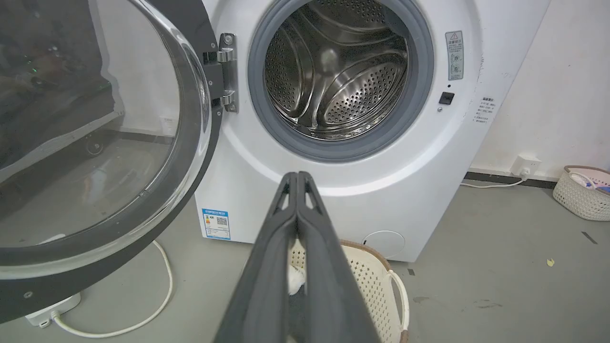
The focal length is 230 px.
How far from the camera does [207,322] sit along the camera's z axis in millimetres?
495

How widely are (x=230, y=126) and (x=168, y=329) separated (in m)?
0.448

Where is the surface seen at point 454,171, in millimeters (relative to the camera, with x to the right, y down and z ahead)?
(317, 11, 484)

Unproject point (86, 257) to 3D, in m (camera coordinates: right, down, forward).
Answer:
(-0.217, 0.091, 0.222)

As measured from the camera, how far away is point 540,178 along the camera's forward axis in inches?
42.58

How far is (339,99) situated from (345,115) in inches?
2.29

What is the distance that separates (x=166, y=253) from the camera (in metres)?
0.632

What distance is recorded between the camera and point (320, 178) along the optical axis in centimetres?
53.4

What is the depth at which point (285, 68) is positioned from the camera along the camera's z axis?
715mm

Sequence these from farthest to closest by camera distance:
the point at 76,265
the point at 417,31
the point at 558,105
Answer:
the point at 558,105 → the point at 417,31 → the point at 76,265

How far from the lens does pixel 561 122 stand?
0.939 metres

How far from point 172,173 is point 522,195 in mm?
1393

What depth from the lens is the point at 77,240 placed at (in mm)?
240

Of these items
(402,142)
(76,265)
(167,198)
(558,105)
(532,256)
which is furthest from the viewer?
(558,105)

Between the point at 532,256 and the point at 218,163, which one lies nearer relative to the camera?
the point at 218,163

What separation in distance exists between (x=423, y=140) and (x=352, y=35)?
397 millimetres

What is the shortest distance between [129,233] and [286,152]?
0.316 metres

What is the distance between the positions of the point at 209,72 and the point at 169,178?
17.9 centimetres

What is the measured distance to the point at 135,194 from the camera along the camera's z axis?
0.317 metres

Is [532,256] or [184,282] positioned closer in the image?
[184,282]

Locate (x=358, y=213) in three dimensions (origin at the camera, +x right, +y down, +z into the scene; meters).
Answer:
(0.131, 0.113, 0.561)

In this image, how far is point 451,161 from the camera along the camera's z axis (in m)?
0.471
